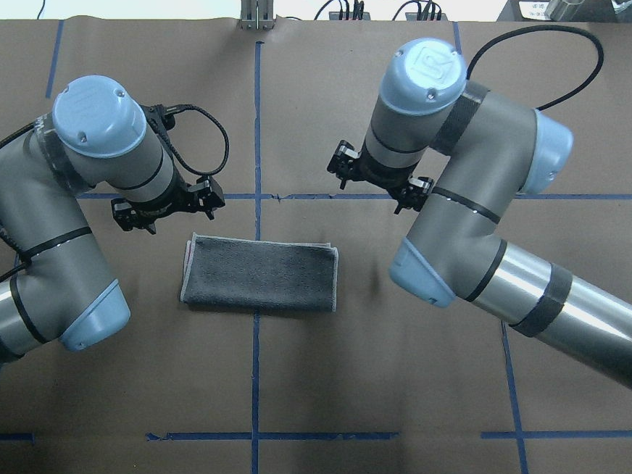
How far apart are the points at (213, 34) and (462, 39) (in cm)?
50.5
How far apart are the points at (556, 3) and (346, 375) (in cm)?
92.6
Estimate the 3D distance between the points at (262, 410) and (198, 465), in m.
0.122
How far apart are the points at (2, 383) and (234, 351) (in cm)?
36.0
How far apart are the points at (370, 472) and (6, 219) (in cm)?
58.8
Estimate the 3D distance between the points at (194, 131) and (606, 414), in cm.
82.4
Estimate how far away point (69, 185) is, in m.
0.503
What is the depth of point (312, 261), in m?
0.852
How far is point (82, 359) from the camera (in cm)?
79.1
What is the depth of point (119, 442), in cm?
75.1
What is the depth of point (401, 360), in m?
0.796
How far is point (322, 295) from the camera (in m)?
0.816
